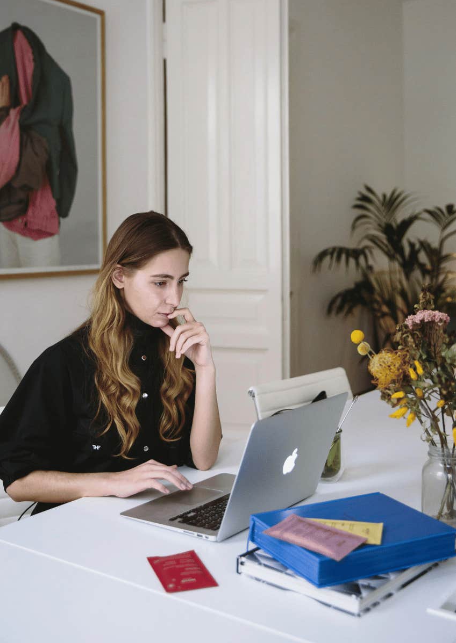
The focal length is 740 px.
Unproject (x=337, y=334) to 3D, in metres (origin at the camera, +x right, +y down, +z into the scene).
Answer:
(0.81, 0.09, 5.41)

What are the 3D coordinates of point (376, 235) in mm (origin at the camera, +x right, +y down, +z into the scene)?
(1174, -684, 5816)

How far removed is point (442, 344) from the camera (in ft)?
4.22

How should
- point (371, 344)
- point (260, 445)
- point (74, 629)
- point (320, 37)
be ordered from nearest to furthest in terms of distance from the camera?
point (74, 629) < point (260, 445) < point (320, 37) < point (371, 344)

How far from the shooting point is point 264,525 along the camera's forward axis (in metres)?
1.13

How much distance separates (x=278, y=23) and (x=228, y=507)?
3.04 meters

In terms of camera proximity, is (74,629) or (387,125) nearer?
(74,629)

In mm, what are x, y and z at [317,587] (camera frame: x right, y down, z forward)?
(123, 365, 1011)

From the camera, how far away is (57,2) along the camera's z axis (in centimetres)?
338

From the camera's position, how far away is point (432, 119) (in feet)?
19.4

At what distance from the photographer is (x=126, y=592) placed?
3.56ft

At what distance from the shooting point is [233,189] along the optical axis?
12.6 ft

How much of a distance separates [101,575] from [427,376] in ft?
2.09

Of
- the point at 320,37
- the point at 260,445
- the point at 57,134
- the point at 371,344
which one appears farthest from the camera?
the point at 371,344

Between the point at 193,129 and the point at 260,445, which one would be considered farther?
the point at 193,129

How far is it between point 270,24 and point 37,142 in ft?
4.33

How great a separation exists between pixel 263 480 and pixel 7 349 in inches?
89.5

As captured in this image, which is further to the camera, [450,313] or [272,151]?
[450,313]

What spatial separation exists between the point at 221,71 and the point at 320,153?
1375 mm

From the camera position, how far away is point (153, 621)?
100 centimetres

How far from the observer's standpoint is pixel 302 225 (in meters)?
4.88

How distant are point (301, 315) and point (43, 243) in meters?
2.05

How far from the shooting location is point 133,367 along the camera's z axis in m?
1.79
